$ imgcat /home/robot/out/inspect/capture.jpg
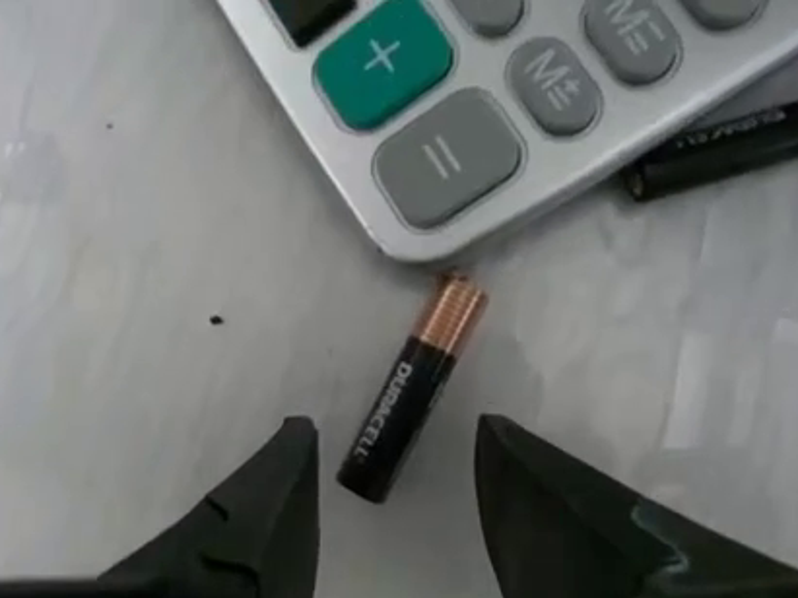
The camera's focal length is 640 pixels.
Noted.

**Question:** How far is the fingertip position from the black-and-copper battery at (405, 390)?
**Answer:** The Euclidean distance from the gripper fingertips to the black-and-copper battery at (405, 390) is 12 millimetres.

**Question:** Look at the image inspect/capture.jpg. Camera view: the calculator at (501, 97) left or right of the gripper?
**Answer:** Compared with the jaws, the calculator at (501, 97) is off to the right.

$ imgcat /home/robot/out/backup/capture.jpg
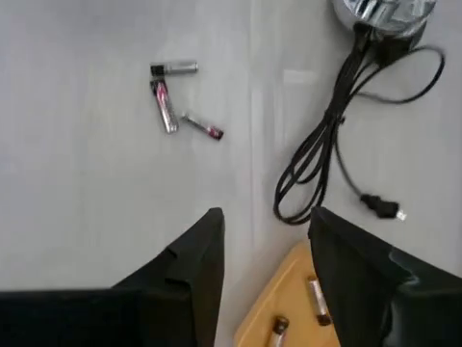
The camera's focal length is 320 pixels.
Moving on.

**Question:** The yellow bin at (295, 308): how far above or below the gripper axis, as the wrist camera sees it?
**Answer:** In gripper coordinates, the vertical delta from the gripper's pointing axis to the yellow bin at (295, 308) is 179 millimetres down.

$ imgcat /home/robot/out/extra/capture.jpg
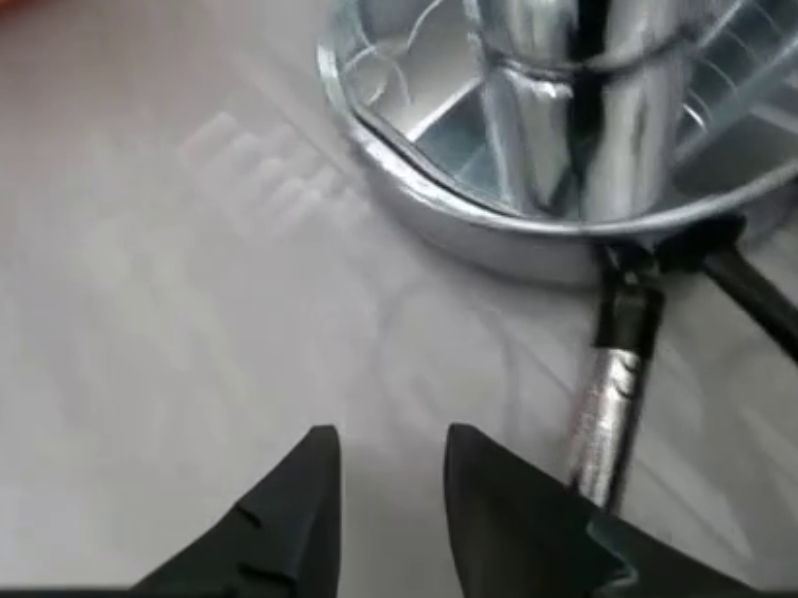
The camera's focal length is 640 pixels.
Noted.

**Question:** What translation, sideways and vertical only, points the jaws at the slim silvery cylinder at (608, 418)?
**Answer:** In its own frame, the gripper should go toward the slim silvery cylinder at (608, 418) by 32 millimetres to the right and 10 millimetres up.

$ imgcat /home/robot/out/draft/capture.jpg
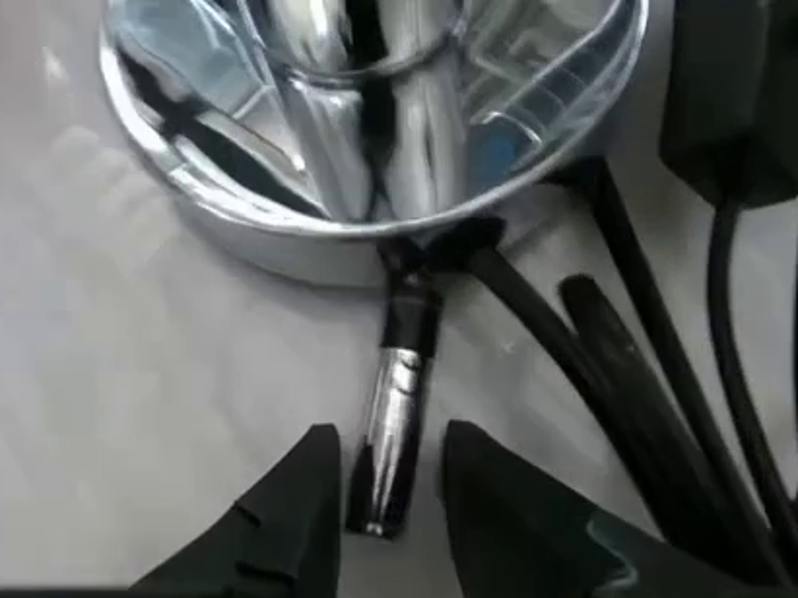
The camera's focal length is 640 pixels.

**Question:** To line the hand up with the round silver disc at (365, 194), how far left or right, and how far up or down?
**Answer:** Lining the jaws up with the round silver disc at (365, 194) requires a translation of 7 millimetres to the left and 44 millimetres up.

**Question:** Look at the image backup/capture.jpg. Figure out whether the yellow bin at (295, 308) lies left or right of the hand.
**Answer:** To reach the yellow bin at (295, 308), the hand has to go right.

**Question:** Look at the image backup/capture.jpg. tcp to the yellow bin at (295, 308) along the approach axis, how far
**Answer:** Along where the gripper points, the separation between its tips and the yellow bin at (295, 308) is 149 millimetres.

